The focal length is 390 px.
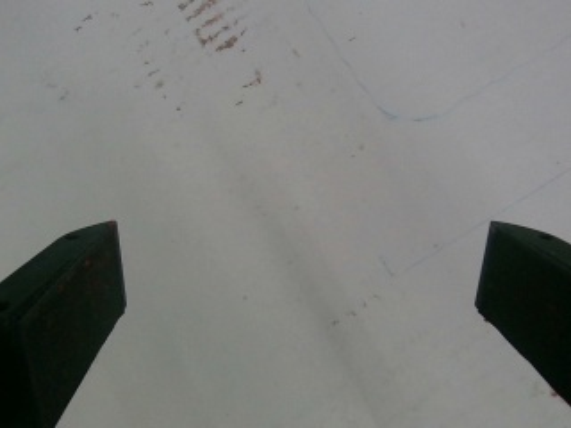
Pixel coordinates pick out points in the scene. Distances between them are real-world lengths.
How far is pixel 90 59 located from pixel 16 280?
0.25 meters

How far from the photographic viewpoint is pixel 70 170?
0.826 feet

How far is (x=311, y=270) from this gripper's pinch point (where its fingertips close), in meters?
0.13

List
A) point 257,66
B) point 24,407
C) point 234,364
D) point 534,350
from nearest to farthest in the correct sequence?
1. point 24,407
2. point 534,350
3. point 234,364
4. point 257,66

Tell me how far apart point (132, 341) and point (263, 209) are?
0.12m

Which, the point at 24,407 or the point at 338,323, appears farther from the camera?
the point at 338,323

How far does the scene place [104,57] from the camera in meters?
0.26

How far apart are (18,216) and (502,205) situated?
1.030 feet

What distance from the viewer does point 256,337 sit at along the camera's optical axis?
0.777ft

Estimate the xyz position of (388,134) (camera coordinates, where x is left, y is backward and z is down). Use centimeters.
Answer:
(-6.6, -25.6, -5.2)

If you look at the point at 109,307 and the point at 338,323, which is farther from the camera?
the point at 338,323

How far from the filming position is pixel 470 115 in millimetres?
258

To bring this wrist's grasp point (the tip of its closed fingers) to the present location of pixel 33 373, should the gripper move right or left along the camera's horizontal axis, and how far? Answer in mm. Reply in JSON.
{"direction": "left", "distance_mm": 42}

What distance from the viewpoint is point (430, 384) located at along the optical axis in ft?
0.77

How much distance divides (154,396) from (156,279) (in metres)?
0.07

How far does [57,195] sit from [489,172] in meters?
0.28

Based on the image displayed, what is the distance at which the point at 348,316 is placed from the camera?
0.24 m

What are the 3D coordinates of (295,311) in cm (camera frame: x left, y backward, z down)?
(-0.6, -23.9, 6.0)

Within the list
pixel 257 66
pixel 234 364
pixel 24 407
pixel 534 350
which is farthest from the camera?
pixel 257 66

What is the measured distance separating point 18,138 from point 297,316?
22.4 cm

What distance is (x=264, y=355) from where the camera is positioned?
0.772ft

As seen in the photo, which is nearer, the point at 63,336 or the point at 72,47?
the point at 63,336

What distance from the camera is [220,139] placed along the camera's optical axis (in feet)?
0.84

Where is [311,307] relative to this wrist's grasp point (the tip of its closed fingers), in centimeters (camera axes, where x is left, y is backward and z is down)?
(-1.3, -12.7, 4.9)

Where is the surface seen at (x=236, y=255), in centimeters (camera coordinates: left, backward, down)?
(3.1, -24.4, 2.7)

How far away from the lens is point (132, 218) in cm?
24.7

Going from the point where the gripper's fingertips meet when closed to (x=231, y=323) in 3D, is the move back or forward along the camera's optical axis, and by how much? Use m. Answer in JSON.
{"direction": "forward", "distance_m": 0.125}
